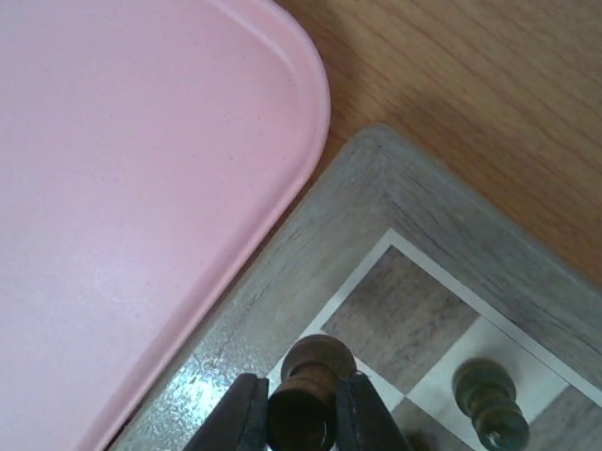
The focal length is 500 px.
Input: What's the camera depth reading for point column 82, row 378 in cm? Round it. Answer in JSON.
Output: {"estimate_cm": 17}
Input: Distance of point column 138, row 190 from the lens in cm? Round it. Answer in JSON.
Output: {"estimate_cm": 16}
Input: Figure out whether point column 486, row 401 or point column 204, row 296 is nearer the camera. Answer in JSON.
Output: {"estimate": "point column 486, row 401"}
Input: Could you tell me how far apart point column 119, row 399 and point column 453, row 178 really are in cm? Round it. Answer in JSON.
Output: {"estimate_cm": 13}
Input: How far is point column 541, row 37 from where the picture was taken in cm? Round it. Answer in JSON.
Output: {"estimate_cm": 14}
